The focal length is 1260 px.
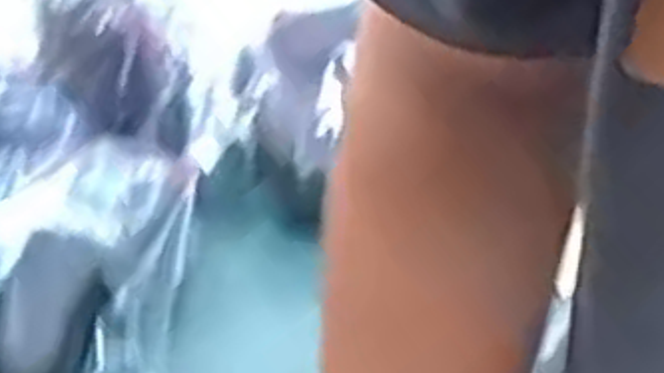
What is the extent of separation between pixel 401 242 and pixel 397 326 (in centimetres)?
3.0

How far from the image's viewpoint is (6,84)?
3.289ft

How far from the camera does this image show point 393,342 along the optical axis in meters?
0.459

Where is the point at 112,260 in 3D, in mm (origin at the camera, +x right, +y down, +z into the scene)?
(-161, 54, 932)

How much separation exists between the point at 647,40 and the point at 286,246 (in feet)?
2.561

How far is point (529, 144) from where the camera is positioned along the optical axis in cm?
46.3

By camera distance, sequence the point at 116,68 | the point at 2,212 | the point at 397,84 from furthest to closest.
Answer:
1. the point at 116,68
2. the point at 2,212
3. the point at 397,84

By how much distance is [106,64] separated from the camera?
3.390ft

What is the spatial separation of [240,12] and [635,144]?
0.946m

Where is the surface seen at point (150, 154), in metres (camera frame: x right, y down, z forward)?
(-0.140, -0.025, 0.976)

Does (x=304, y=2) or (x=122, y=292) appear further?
(x=304, y=2)

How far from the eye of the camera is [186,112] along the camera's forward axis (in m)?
1.083

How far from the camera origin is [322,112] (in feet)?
3.462

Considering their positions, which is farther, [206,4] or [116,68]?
[206,4]

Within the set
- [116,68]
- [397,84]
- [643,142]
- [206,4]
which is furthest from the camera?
[206,4]

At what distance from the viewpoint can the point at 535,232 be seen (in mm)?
465

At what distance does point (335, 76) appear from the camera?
1.070 meters

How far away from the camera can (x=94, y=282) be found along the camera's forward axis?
92.0cm

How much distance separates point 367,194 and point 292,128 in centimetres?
60.4

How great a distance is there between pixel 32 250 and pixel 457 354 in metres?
0.517

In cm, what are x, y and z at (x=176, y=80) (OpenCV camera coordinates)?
(-13.3, -9.0, 108.0)

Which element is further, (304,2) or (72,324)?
(304,2)

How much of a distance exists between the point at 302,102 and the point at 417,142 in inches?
23.93
